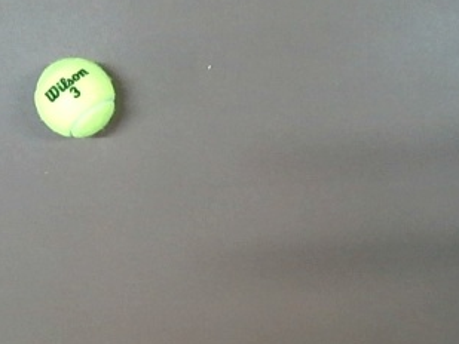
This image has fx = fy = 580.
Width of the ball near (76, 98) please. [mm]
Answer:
67mm
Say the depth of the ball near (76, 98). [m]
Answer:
0.482m
